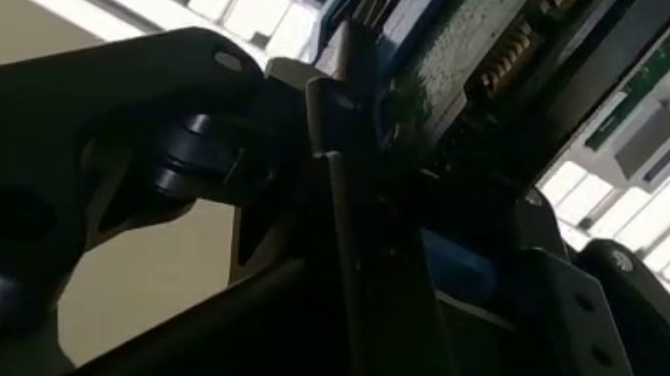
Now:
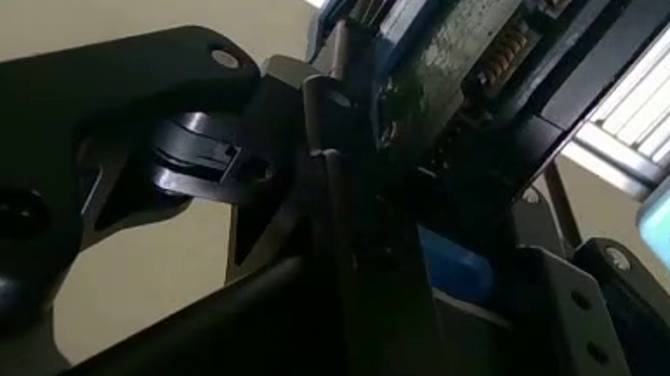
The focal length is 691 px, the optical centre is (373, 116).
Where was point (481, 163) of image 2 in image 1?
moved
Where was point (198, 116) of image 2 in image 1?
moved
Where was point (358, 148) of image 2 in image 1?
on the gripper
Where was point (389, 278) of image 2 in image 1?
on the gripper
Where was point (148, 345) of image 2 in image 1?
on the gripper
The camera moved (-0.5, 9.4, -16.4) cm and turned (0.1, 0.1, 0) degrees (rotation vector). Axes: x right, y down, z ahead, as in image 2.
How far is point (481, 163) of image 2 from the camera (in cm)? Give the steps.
In image 1: it moved, so can't triangulate
Depth ≈ 11.5 cm
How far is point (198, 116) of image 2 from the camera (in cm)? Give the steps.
In image 1: it moved, so can't triangulate
Depth ≈ 10.5 cm
